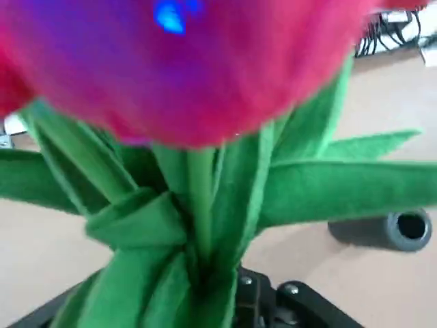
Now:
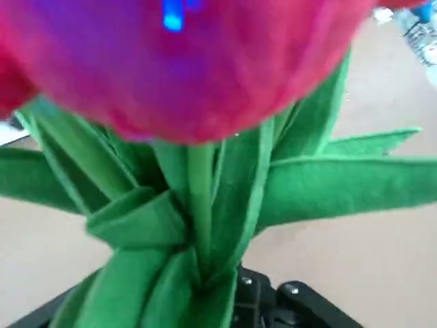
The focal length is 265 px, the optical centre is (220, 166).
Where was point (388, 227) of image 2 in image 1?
[412, 282]
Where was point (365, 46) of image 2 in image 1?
[409, 83]
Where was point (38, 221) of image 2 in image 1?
[42, 219]
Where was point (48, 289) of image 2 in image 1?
[41, 294]
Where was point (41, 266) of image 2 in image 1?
[38, 268]
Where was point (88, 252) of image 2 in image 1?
[88, 260]
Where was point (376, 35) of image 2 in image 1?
[422, 73]
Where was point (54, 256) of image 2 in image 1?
[53, 259]
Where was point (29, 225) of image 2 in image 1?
[33, 222]
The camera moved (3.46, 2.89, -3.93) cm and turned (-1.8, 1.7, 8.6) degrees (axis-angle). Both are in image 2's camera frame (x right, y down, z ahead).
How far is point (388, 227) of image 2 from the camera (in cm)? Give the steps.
Same point in image 1: (412, 282)
Lens distortion: small
Without the rotation = (412, 282) rotated by (1.8, -1.7, -8.6) degrees = (412, 242)
Disparity in x = 412 - 388 = 24 px
Pixels from centre = 412 - 220 = 192 px
Depth = (focal length * move right - pixels from centre * move ahead) / disparity = (265 * 3.46 - 192 * (-3.93)) / 24 = (916.9 - (-754.56)) / 24 = 1671.46 / 24 = 69.6 cm
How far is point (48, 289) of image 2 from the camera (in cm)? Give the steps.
Same point in image 1: (41, 294)
Lens distortion: small
Without the rotation = (41, 294) rotated by (1.8, -1.7, -8.6) degrees = (53, 312)
Disparity in y = 312 - 289 = 23 px
Pixels from centre = 312 - 166 = 146 px
Depth = (focal length * move down - pixels from centre * move ahead) / disparity = (265 * 2.89 - 146 * (-3.93)) / 23 = (765.85 - (-573.78)) / 23 = 1339.63 / 23 = 58.2 cm
